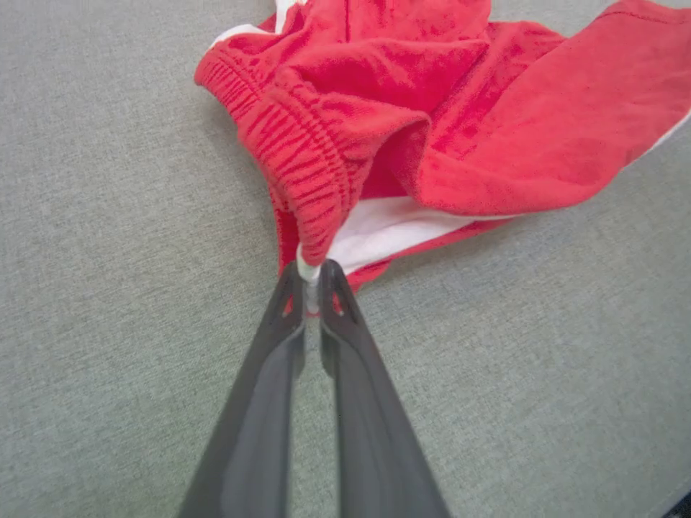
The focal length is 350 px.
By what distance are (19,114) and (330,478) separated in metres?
0.242

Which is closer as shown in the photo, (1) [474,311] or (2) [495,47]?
(1) [474,311]

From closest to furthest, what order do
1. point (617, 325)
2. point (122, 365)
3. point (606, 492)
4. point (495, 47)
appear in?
point (122, 365)
point (606, 492)
point (617, 325)
point (495, 47)

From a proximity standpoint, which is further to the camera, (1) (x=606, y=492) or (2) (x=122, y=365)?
(1) (x=606, y=492)

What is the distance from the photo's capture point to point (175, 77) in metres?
0.193

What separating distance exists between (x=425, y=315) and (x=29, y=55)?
0.922 ft

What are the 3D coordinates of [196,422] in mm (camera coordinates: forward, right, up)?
(131, -57, -63)

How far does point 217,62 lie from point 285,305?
13.2 centimetres

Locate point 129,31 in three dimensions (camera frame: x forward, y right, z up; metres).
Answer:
(0.207, -0.141, 0.151)

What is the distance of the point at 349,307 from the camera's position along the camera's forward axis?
87mm

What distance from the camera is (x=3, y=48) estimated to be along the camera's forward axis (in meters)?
0.190

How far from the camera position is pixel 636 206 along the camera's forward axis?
0.687ft

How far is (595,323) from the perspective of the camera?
0.179 m

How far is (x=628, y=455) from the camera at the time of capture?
0.163m

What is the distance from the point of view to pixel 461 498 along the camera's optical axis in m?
0.142

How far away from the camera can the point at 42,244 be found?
142mm

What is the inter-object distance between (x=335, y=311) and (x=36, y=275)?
14.2cm

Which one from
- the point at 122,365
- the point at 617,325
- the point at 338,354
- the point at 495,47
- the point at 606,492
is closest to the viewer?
the point at 338,354

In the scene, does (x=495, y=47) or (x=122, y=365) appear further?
(x=495, y=47)

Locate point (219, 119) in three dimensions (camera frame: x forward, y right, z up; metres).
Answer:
(0.183, -0.069, 0.077)

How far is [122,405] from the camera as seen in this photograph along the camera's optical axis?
12.7cm

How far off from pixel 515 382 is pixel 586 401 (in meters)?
0.034

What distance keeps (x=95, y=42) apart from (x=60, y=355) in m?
0.198
